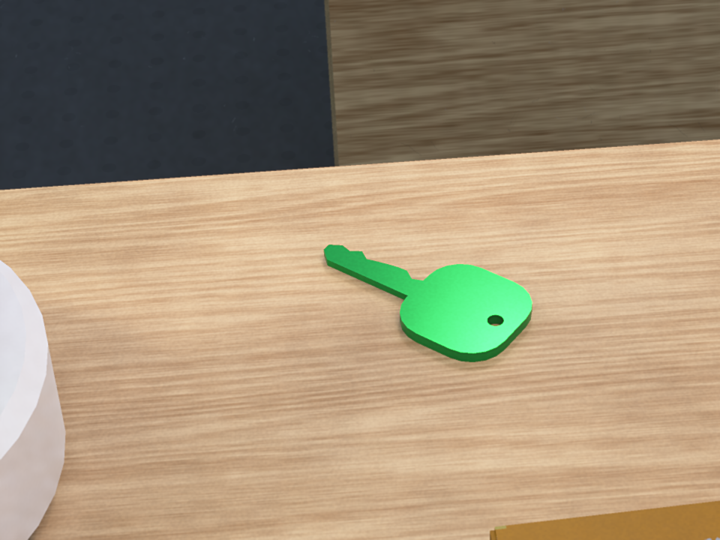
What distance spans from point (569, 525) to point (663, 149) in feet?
0.478

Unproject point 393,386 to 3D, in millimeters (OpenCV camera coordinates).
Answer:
(8, 27, 453)

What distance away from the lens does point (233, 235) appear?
0.496 meters

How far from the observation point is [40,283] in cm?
48.6

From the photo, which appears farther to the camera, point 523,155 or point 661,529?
point 523,155

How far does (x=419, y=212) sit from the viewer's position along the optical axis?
500 mm

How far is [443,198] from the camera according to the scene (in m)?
0.504

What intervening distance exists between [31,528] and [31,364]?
35mm

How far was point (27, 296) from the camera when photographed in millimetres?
433

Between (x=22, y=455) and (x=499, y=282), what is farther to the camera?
(x=499, y=282)

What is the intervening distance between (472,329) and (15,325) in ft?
0.353

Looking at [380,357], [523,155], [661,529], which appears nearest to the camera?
[661,529]

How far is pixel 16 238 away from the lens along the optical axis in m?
0.499

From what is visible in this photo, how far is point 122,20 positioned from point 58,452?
1.779 m

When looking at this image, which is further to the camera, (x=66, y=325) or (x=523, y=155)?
(x=523, y=155)

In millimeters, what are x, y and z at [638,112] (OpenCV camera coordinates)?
(218, -123, 1543)

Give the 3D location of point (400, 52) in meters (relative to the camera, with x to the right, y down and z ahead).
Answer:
(0.030, -0.165, 1.492)

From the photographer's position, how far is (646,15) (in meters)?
1.484

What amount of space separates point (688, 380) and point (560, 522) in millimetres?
65

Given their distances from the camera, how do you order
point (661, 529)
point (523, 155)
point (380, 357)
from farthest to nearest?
point (523, 155)
point (380, 357)
point (661, 529)

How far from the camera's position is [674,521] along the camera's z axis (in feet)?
1.316

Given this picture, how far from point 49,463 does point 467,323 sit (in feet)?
0.343

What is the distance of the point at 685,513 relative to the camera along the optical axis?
40.3cm
